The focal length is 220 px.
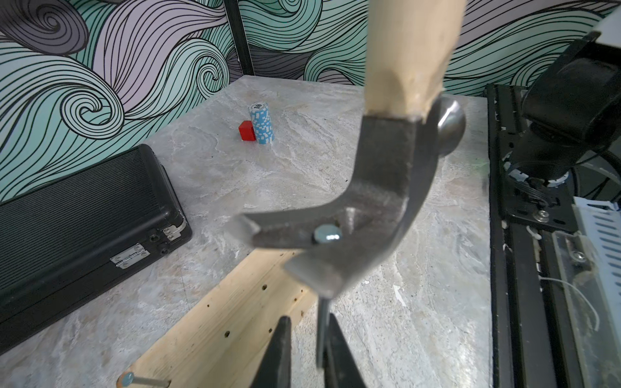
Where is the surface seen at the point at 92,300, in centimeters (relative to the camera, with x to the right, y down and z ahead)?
(-27.3, 12.2, 27.6)

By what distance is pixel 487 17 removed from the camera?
1.532 feet

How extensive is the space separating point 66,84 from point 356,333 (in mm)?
685

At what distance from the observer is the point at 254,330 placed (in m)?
0.196

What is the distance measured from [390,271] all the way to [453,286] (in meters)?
0.066

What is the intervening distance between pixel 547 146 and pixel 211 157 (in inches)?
21.56

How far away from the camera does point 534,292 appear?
0.746ft

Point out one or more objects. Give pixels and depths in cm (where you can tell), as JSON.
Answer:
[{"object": "board", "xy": [214, 328], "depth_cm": 20.1}, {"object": "nail", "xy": [326, 234]}]

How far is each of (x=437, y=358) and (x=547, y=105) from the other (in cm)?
30.0

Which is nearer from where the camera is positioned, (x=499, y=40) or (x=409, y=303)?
(x=409, y=303)

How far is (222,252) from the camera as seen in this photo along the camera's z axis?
0.988ft

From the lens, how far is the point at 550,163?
0.286 m

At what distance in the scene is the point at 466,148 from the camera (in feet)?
1.279

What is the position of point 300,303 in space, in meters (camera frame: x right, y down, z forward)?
(-0.006, 0.097, 0.215)

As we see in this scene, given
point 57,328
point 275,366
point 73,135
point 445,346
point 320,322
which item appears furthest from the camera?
point 73,135

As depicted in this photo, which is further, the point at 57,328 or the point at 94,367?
the point at 57,328

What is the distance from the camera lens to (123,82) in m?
0.523

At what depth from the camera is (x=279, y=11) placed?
2.140 feet
